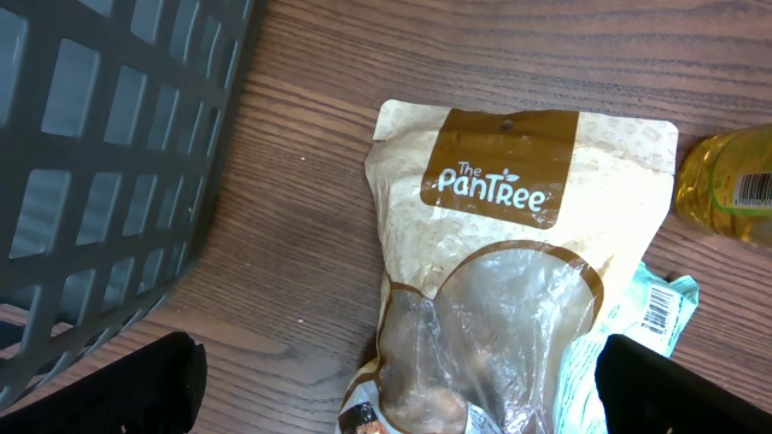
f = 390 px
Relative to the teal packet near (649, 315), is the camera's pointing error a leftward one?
yes
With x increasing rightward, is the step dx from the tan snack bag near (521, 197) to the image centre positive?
no
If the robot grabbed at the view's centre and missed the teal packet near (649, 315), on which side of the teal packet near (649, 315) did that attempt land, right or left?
left
